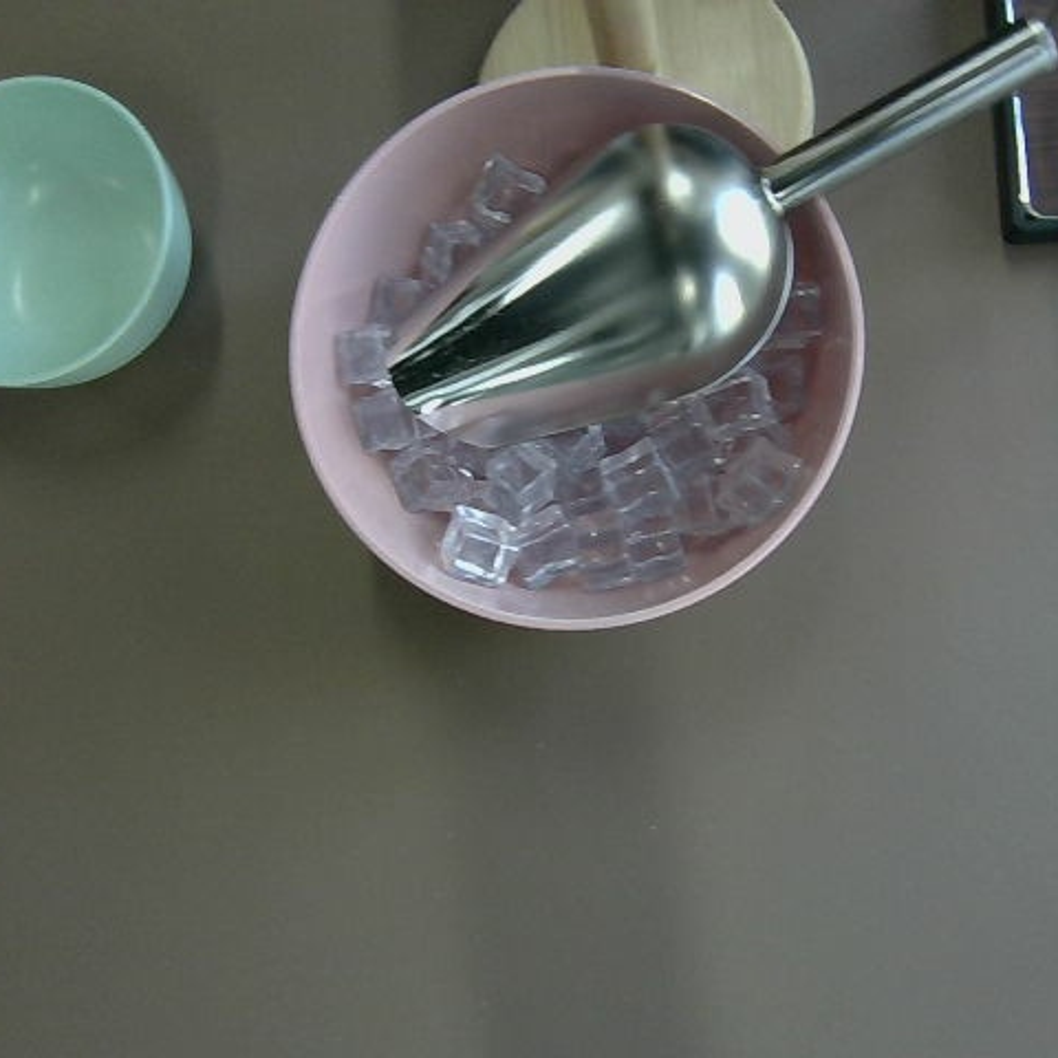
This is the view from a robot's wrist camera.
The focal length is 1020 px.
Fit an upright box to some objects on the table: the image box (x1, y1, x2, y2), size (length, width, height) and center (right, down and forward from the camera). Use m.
- pink bowl: [291, 68, 864, 630]; [0.199, 0.196, 0.093]; [0.021, -0.060, 0.399] m

